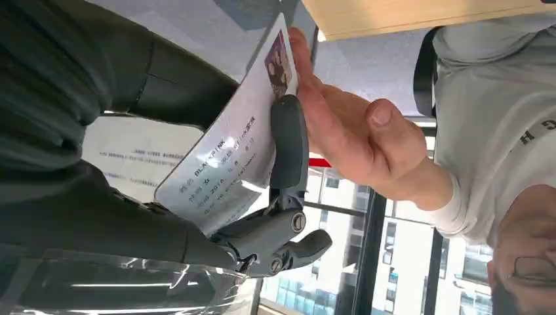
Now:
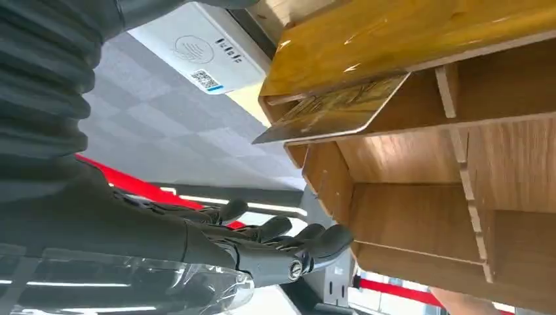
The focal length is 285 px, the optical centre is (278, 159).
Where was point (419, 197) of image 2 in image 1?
out of view
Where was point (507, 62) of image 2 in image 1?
out of view
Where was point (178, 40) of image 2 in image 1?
out of view
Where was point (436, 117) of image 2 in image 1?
out of view
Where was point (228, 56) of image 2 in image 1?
out of view
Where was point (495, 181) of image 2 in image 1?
out of view
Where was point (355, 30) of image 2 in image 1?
out of view
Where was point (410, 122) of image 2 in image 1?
out of view
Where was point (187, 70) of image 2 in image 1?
out of view
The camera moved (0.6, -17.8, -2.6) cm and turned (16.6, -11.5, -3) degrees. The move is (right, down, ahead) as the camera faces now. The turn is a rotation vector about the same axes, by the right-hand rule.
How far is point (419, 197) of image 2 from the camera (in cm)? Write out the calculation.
Match in image 1: out of view, so can't triangulate
Depth ≈ 21.2 cm
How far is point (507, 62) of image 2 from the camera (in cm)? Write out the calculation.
Match in image 1: out of view, so can't triangulate
Depth ≈ 12.0 cm
